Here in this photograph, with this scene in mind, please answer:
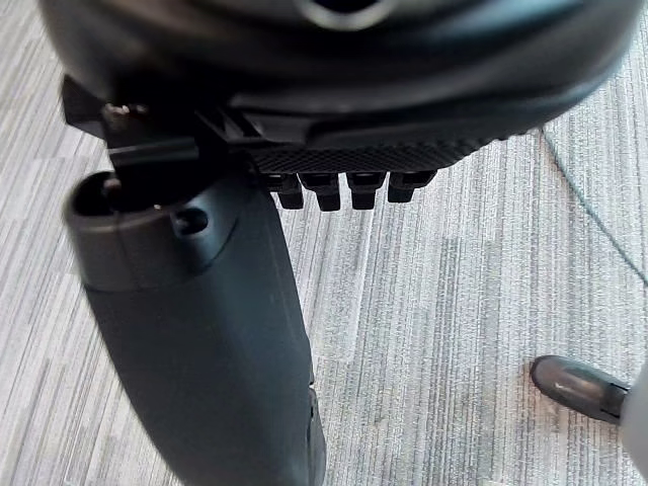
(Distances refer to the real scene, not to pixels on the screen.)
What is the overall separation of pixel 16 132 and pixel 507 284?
1841mm

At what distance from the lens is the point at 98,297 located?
0.045 metres

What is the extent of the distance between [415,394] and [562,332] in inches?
10.44

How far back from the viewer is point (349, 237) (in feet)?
2.118

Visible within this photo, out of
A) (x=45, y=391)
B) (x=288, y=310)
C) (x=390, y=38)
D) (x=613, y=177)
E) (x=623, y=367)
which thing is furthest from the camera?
(x=45, y=391)

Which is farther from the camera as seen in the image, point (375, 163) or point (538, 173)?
point (538, 173)

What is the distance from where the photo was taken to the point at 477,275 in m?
0.562

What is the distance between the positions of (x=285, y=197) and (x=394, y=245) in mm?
520

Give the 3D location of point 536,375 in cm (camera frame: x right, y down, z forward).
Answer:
(33.4, 20.7, 49.6)

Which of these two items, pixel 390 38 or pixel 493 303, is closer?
pixel 390 38

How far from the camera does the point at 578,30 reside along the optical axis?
4.0cm

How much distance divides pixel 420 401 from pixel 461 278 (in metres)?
0.230

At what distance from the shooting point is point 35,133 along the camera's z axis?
1.171 m

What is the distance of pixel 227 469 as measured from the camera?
6.2 cm

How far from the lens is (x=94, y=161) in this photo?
3.240 feet

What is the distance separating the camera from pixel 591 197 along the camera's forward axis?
54.6 centimetres

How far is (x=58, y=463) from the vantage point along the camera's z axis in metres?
0.692

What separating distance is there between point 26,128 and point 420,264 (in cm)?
162.6

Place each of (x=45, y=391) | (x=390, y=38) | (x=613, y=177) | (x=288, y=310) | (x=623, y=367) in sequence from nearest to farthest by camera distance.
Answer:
(x=390, y=38)
(x=288, y=310)
(x=623, y=367)
(x=613, y=177)
(x=45, y=391)

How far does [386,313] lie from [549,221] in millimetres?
341

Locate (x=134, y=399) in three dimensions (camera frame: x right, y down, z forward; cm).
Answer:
(-3.4, 2.6, 5.2)

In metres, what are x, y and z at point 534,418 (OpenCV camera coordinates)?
(0.325, 0.273, 0.486)
